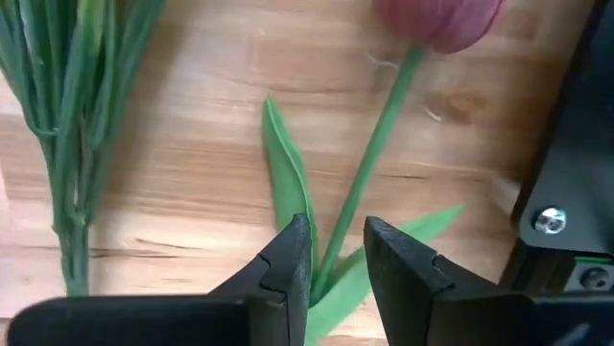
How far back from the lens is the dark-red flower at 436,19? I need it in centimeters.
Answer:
8.2 cm
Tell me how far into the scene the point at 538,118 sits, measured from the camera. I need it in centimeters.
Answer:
11.9 cm
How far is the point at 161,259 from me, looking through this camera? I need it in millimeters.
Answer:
129 mm
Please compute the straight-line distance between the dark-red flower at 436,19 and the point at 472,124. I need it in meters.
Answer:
0.051 m
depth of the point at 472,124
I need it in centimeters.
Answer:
11.8 cm
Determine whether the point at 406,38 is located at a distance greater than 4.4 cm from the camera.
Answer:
yes
